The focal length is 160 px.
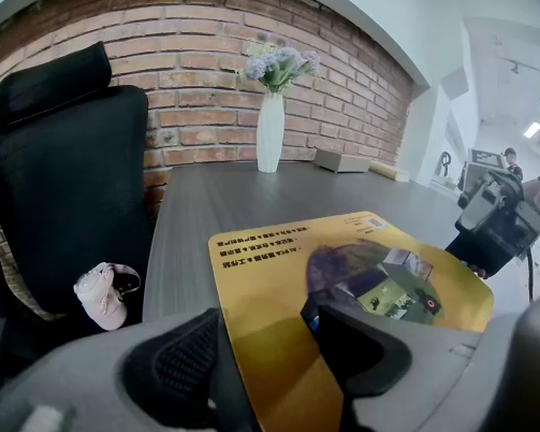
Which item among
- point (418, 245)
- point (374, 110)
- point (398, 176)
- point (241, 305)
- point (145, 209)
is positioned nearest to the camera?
point (241, 305)

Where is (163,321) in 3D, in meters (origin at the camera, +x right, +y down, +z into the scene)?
(-0.049, 0.047, 0.057)

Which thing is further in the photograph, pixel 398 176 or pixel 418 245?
pixel 398 176

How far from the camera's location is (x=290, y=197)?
309mm

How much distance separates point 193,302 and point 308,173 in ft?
1.55

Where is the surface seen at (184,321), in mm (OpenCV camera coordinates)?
(-40, 49, 60)

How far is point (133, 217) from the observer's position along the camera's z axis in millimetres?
346

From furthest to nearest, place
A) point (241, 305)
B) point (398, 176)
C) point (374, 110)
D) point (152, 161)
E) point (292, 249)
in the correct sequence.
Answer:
point (374, 110) → point (398, 176) → point (152, 161) → point (292, 249) → point (241, 305)

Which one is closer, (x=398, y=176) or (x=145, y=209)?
(x=145, y=209)

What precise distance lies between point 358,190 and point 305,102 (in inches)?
16.58

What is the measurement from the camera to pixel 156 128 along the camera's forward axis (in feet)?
1.30

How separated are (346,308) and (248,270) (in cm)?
9.1

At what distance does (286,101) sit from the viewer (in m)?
0.54

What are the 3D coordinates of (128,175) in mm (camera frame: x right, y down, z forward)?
(-350, -107, 322)

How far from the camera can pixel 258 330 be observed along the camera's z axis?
9.5 cm

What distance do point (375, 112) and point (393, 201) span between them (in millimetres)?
705

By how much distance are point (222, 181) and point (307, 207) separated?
0.21 meters

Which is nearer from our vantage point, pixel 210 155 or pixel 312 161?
pixel 210 155

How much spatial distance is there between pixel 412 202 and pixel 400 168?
0.91 m

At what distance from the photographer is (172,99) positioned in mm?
381

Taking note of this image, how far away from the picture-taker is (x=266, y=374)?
0.229ft

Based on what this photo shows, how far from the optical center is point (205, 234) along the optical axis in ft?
0.60

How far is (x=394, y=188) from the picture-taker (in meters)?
0.50
